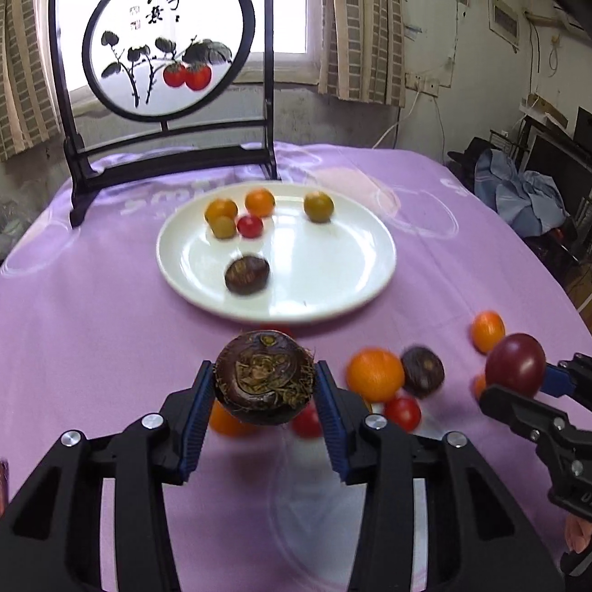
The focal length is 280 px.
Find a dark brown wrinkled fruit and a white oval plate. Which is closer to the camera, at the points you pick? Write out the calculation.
Dark brown wrinkled fruit: pixel (263, 373), depth ≈ 10.6 cm
White oval plate: pixel (326, 270), depth ≈ 29.1 cm
Compare the depths: 10.6 < 29.1
Answer: dark brown wrinkled fruit
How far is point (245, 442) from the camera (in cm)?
18.0
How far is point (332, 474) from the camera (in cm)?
16.2
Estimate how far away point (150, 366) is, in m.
0.22
